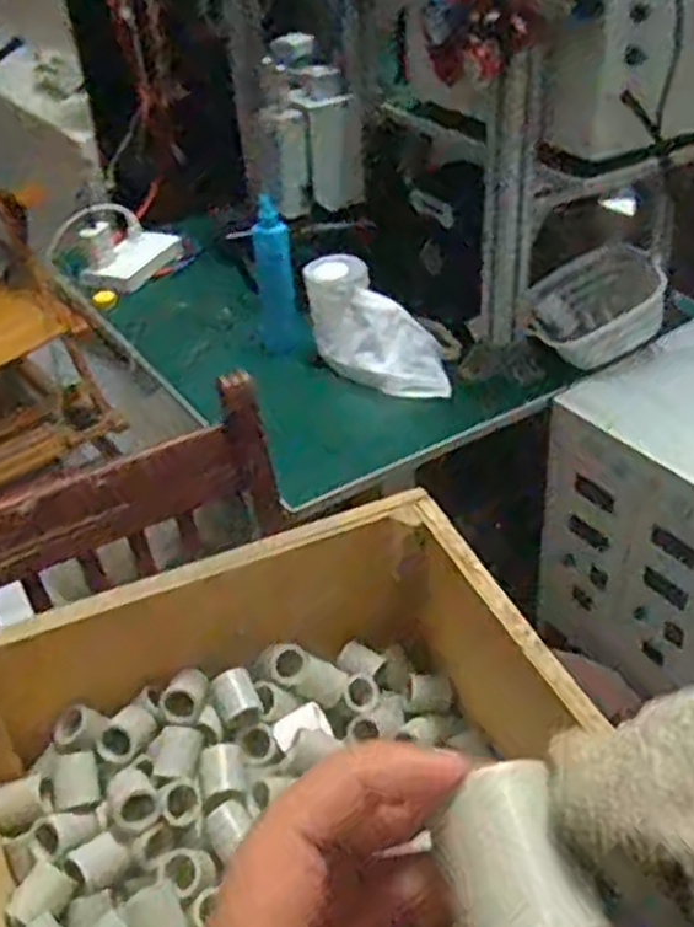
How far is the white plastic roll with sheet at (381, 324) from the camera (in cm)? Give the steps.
Endpoints: (316, 259), (446, 398)
Real size ~ 23.9 cm
Apparent size = sqrt((446 - 316)**2 + (398 - 259)**2) = 190 px
Focal length ~ 890 px
Depth = focal length * real size / apparent size = 890 * 23.9 / 190 = 112.0 cm
